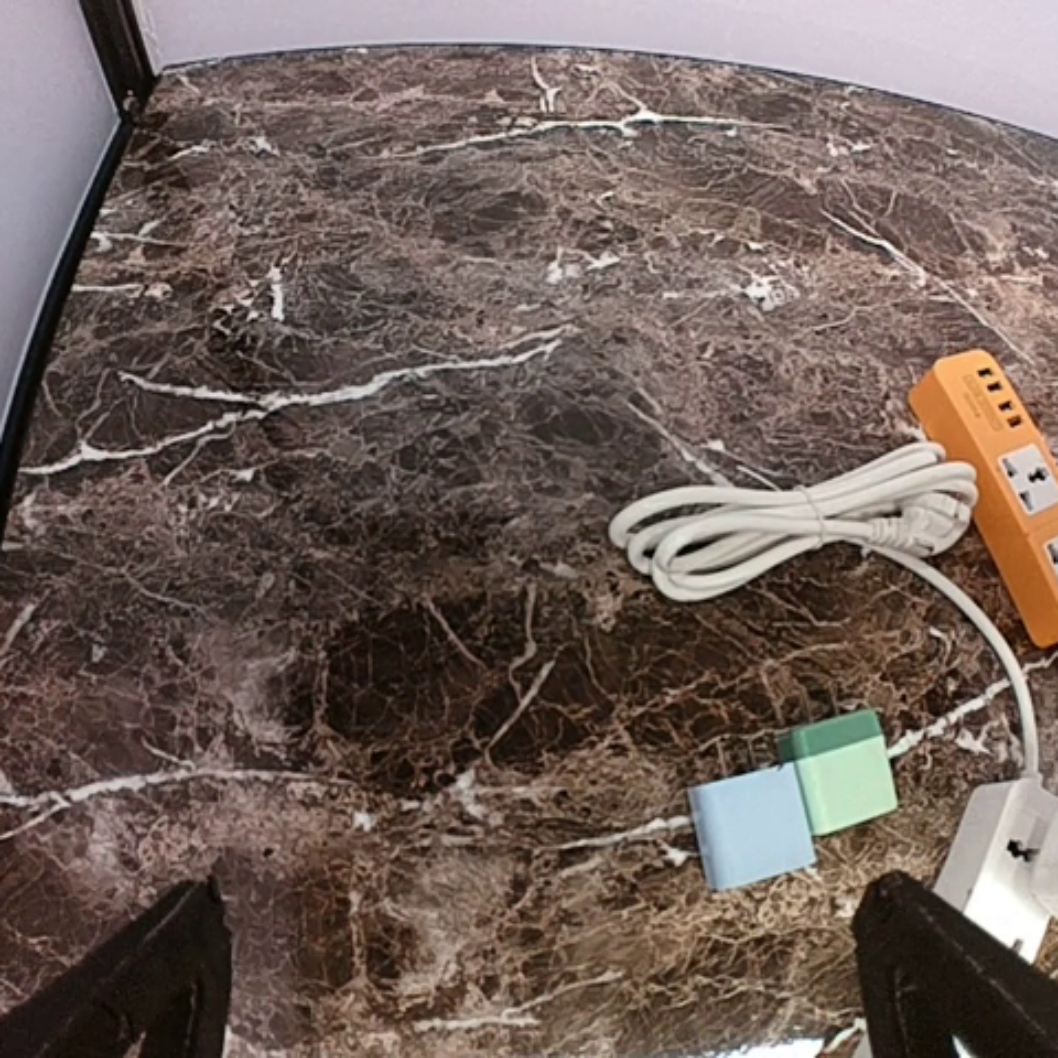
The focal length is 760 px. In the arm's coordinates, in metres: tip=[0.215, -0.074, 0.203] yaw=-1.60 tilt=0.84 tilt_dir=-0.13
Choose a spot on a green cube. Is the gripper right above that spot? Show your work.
Green cube: at (840, 754)
Going straight down, the gripper lands at: (496, 875)
Gap right in the image ≈ 0.135 m
Gap up in the image ≈ 0.040 m
Image right, in the arm's axes = (cos(yaw), sin(yaw)) = (cos(-1.60), sin(-1.60)) = (-0.029, -1.000)
Image up, in the arm's axes = (-sin(yaw), cos(yaw)) = (1.000, -0.029)
Move = gap right · image right + gap up · image up = 0.135 · (-0.029, -1.000) + 0.040 · (1.000, -0.029) = (0.036, -0.136) m
Goal = tip + move = (0.215, -0.074) + (0.036, -0.136) = (0.251, -0.210) m
Length of the move = √(0.036² + (-0.136)²) = 0.141 m
Lined up (within 0.02 m)? 0.141 ≥ 0.02, so no
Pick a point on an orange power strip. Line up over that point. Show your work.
Orange power strip: at (1034, 530)
Going straight down, the gripper lands at: (496, 875)
Gap right in the image ≈ 0.262 m
Gap up in the image ≈ 0.138 m
Image right, in the arm's axes = (cos(yaw), sin(yaw)) = (cos(-1.60), sin(-1.60)) = (-0.029, -1.000)
Image up, in the arm's axes = (-sin(yaw), cos(yaw)) = (1.000, -0.029)
Move = gap right · image right + gap up · image up = 0.262 · (-0.029, -1.000) + 0.138 · (1.000, -0.029) = (0.130, -0.266) m
Goal = tip + move = (0.215, -0.074) + (0.130, -0.266) = (0.345, -0.340) m
Length of the move = √(0.130² + (-0.266)²) = 0.296 m
Lined up to begin with (within 0.02 m)? 0.296 ≥ 0.02, so no
